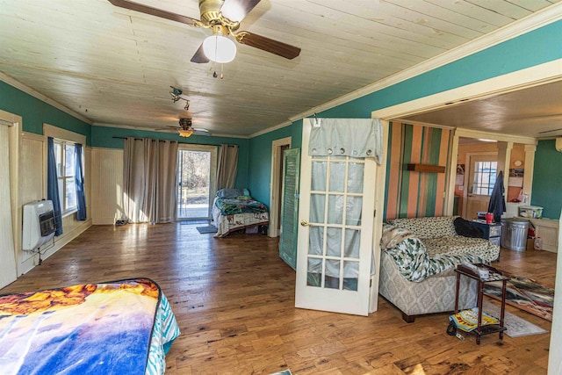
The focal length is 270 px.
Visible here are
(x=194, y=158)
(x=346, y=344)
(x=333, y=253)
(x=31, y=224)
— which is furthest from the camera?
(x=194, y=158)

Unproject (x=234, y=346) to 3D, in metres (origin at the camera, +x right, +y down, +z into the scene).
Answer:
(-0.40, 1.38, 2.30)

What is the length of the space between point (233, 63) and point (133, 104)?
2710 millimetres

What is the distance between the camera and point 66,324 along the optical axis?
4.98 ft

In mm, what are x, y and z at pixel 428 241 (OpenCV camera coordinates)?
(2177, 788, 3906)

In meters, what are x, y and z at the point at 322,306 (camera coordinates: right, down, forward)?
(0.47, 1.32, 2.96)

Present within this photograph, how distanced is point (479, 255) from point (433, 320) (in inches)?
62.3

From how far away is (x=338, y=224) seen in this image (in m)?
2.91

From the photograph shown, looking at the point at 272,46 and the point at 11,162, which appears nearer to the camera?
the point at 272,46

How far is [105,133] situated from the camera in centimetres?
664

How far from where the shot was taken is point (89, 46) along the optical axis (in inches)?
86.6

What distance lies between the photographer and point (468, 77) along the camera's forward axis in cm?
193

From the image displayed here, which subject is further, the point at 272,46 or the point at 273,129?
the point at 273,129

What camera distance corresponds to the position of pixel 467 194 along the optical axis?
739cm

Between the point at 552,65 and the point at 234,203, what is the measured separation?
18.6 ft

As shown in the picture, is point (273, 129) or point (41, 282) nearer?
point (41, 282)

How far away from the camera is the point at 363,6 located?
1.55 m

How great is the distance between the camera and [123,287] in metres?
2.01

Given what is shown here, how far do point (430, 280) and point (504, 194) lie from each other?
406 cm

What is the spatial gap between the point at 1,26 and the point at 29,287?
286 cm

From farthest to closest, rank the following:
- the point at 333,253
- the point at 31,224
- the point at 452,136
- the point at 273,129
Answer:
the point at 273,129
the point at 452,136
the point at 31,224
the point at 333,253

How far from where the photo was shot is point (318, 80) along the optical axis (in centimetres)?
282

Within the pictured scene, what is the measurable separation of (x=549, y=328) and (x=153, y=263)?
495cm
